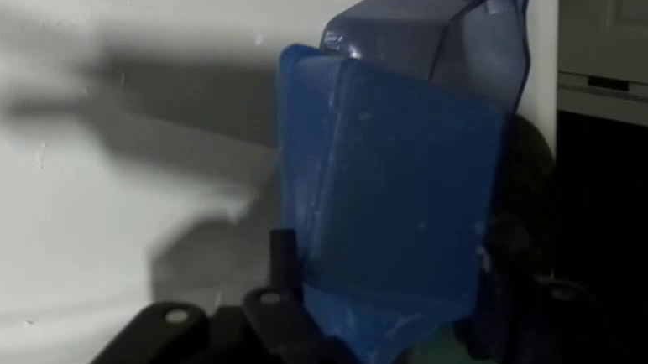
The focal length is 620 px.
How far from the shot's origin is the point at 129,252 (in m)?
0.23

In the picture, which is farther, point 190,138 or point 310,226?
point 190,138

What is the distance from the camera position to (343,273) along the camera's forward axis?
14.6 centimetres

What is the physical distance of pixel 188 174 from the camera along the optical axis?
239mm

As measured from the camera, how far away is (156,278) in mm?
243

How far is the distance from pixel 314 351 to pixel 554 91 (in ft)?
1.19

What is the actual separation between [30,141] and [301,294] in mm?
115

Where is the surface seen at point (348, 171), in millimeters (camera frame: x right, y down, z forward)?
(6, -2, 146)

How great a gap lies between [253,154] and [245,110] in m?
0.02

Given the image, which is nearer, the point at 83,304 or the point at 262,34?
the point at 83,304

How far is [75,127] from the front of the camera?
203 mm

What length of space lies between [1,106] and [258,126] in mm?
103

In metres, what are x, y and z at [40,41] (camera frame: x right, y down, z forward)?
(-0.089, -0.044, 0.188)

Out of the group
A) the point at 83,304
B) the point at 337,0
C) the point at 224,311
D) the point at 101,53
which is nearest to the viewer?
the point at 224,311

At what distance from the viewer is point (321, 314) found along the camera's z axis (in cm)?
15.2

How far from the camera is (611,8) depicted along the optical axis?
1.65 meters

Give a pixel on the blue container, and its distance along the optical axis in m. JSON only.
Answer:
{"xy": [402, 188], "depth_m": 0.149}

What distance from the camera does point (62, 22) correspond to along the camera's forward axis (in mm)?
191
